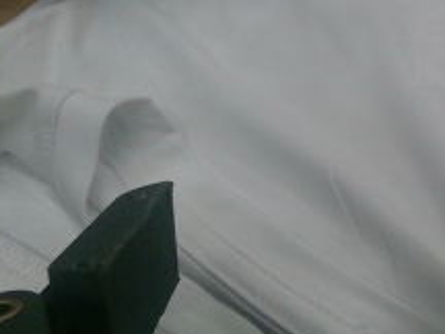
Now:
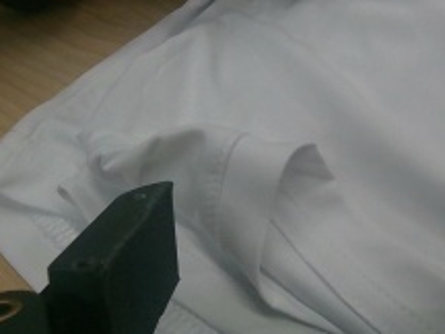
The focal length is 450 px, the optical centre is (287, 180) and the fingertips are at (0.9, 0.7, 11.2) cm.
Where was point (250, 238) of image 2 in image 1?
[80, 181]
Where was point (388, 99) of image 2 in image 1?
[238, 61]
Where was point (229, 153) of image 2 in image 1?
[59, 107]
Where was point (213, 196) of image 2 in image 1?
[49, 147]
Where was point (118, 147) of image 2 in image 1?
out of view
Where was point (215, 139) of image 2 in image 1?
[46, 95]
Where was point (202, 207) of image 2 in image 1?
[42, 158]
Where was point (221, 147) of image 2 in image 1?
[52, 102]
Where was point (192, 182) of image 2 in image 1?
[36, 138]
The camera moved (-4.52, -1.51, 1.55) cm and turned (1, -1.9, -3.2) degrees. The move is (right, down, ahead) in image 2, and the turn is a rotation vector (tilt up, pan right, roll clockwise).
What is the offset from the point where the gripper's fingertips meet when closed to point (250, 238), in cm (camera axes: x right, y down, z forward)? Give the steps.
Match in image 1: (80, 181)
Lens distortion: small
Corrected for the turn = (80, 181) rotated by (-1, 1.9, 3.2) degrees = (98, 178)
Parallax in x = 98 - 250 = -152 px
Pixels from centre = 98 - 287 = -189 px
Depth = (focal length * move right - pixels from centre * move ahead) / parallax = (450 * (-4.52) - (-189) * 1.55) / (-152) = (-2034 - (-292.95)) / (-152) = -1741.05 / (-152) = 11.5 cm
Right of the camera = (x - centre x) * depth / focal length = (250 - 287) * 11.5 / 450 = -0.9 cm
Down from the camera = (y - centre y) * depth / focal length = (238 - 180) * 11.5 / 450 = 1.5 cm
Offset = (right, down, depth) - fingertips = (-0.9, 1.5, 11.5) - (0.9, 0.7, 11.2) = (-1.8, 0.8, 0.3) cm
Between the fingers? yes
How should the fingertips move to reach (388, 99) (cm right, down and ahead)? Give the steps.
Match in image 1: (238, 61)
Lens distortion: small
Corrected for the turn = (238, 61) rotated by (-1, 1.9, 3.2) degrees = (260, 68)
Parallax in x = 260 - 388 = -128 px
Pixels from centre = 260 - 287 = -27 px
Depth = (focal length * move right - pixels from centre * move ahead) / parallax = (450 * (-4.52) - (-27) * 1.55) / (-128) = (-2034 - (-41.85)) / (-128) = -1992.15 / (-128) = 15.6 cm
Right of the camera = (x - centre x) * depth / focal length = (388 - 287) * 15.6 / 450 = 3.5 cm
Down from the camera = (y - centre y) * depth / focal length = (99 - 180) * 15.6 / 450 = -2.8 cm
Offset = (right, down, depth) - fingertips = (3.5, -2.8, 15.6) - (0.9, 0.7, 11.2) = (2.6, -3.5, 4.4) cm
Between the fingers? no
